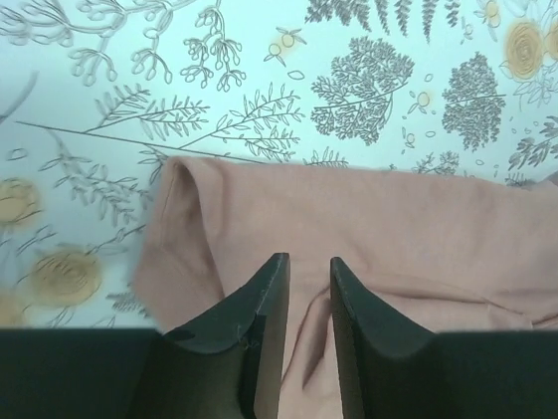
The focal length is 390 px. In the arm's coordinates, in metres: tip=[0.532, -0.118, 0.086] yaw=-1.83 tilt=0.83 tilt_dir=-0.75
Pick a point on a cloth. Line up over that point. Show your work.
Cloth: at (465, 253)
Spot straight below the gripper: (253, 233)
Error right in the picture ≈ 0.160 m
Error up in the picture ≈ -0.030 m
Picture right, in the arm's axes = (cos(yaw), sin(yaw)) = (cos(-1.83), sin(-1.83)) = (-0.256, -0.967)
Picture up, in the arm's axes = (-sin(yaw), cos(yaw)) = (0.967, -0.256)
Move = error right × picture right + error up × picture up = 0.160 × (-0.256, -0.967) + (-0.030) × (0.967, -0.256) = (-0.070, -0.147) m
Goal = tip + move = (0.532, -0.118) + (-0.070, -0.147) = (0.462, -0.265) m
Distance to move = √((-0.070)² + (-0.147)²) = 0.163 m
Lined up already (within 0.02 m)? 0.163 ≥ 0.02, so no
